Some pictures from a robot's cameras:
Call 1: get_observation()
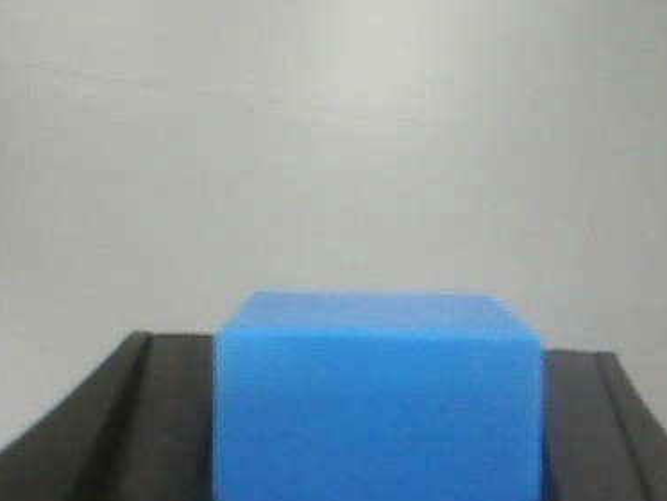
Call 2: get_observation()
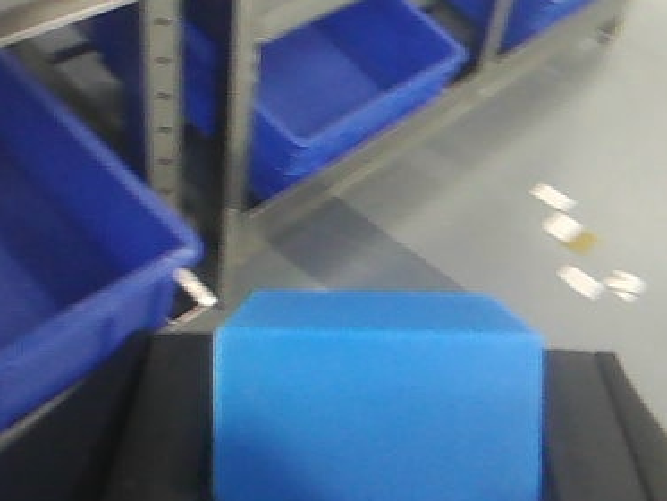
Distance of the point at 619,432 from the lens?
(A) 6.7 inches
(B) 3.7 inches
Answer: (B) 3.7 inches
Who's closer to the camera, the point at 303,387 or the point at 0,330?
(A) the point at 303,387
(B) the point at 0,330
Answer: (A) the point at 303,387
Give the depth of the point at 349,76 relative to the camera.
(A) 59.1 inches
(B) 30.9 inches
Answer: (A) 59.1 inches
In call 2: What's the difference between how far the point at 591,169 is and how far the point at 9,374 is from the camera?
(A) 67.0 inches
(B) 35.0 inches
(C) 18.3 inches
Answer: (B) 35.0 inches
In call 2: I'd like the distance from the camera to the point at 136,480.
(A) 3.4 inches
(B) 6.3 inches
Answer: (A) 3.4 inches
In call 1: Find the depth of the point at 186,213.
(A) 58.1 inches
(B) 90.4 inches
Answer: (A) 58.1 inches
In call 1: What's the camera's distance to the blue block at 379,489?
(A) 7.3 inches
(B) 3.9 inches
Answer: (B) 3.9 inches
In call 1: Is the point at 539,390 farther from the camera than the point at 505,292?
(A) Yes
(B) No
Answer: (B) No
